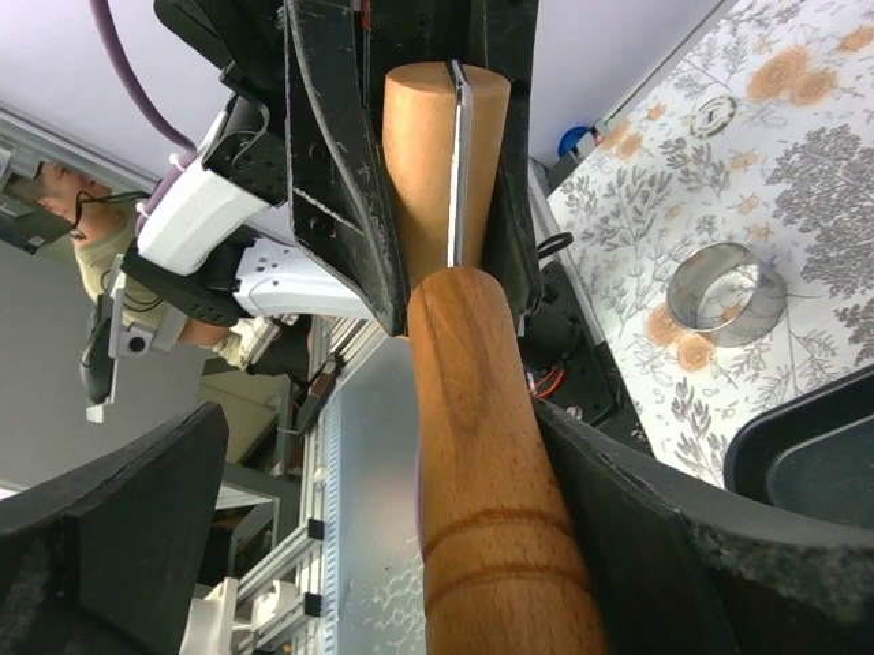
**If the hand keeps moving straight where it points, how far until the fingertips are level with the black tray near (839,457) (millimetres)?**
80

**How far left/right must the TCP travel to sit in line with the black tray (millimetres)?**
268 right

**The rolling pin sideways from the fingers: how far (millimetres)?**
21 right

